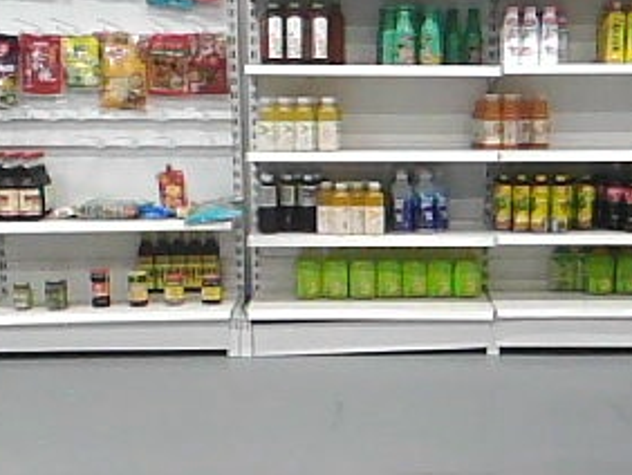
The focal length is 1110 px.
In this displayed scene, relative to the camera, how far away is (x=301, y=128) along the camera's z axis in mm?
3864

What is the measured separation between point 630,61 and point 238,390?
1.76 metres

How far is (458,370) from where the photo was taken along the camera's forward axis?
3658 millimetres

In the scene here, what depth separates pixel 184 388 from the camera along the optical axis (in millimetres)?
3527

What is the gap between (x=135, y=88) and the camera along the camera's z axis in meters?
4.12

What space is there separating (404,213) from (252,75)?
0.71 m

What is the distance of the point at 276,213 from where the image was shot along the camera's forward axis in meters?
4.00

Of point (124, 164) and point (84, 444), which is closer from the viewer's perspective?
point (84, 444)

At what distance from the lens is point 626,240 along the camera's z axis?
12.716 ft

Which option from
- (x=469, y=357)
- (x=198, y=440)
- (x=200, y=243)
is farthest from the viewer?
(x=200, y=243)

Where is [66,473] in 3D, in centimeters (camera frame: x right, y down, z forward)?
(-63.2, 60.1, 283.3)

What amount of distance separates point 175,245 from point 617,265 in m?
1.62

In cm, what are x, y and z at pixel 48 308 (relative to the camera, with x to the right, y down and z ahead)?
(-94.4, 25.4, 399.6)

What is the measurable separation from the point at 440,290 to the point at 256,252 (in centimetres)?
69.6

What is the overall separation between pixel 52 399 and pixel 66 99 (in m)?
1.22

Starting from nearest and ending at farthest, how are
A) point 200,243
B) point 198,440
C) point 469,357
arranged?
point 198,440 < point 469,357 < point 200,243

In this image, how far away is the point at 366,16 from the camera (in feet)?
13.35

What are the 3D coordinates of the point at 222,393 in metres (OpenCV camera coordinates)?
(-0.294, 0.491, 3.490)

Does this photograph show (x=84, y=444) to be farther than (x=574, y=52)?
No

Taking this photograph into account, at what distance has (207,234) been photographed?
13.522ft

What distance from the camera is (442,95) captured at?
4.09 metres

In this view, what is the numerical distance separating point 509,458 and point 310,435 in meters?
0.57
